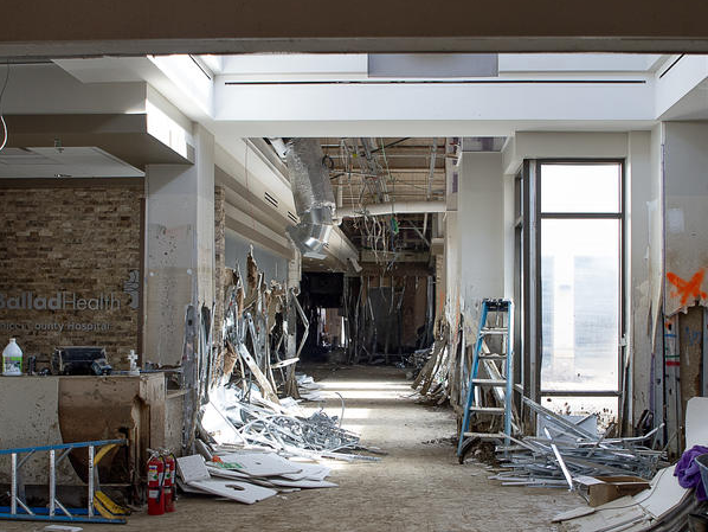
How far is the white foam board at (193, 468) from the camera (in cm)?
770.7
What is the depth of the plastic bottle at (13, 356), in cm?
723.8
